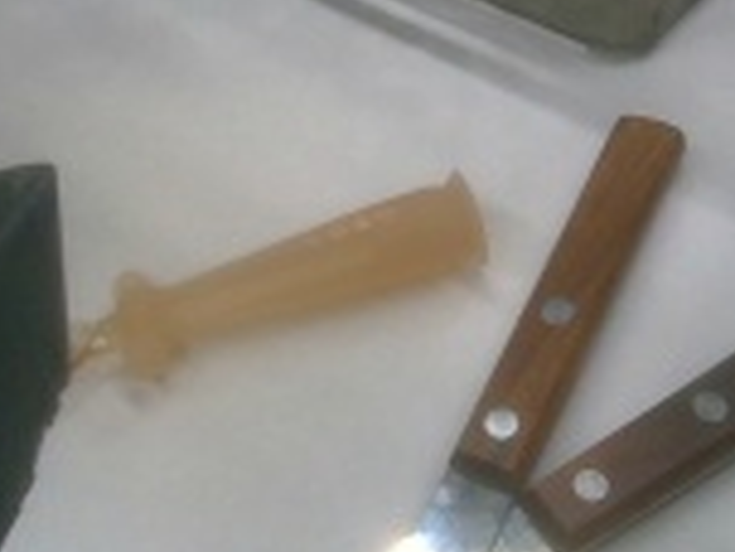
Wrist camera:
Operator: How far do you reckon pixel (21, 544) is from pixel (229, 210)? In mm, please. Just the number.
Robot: 88
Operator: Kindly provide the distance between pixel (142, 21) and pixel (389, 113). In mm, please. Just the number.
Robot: 88
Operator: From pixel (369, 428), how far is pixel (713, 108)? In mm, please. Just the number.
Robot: 117
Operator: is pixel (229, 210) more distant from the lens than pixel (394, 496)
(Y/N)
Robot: Y
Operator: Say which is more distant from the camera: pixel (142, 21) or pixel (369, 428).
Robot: pixel (142, 21)
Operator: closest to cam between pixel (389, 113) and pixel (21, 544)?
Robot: pixel (21, 544)
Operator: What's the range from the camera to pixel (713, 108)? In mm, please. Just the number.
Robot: 254
